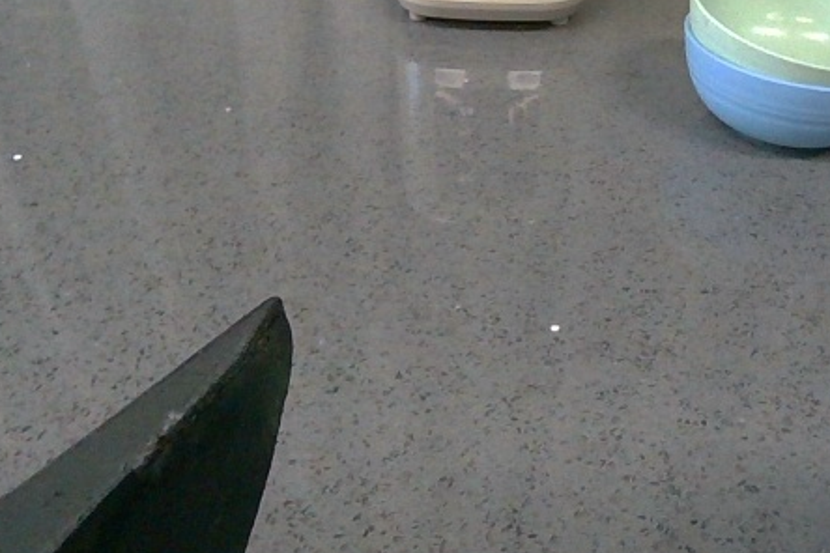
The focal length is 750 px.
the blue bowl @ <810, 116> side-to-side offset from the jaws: right: 14.2 cm
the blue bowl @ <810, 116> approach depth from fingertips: 27.6 cm
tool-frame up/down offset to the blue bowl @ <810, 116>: down: 10.3 cm
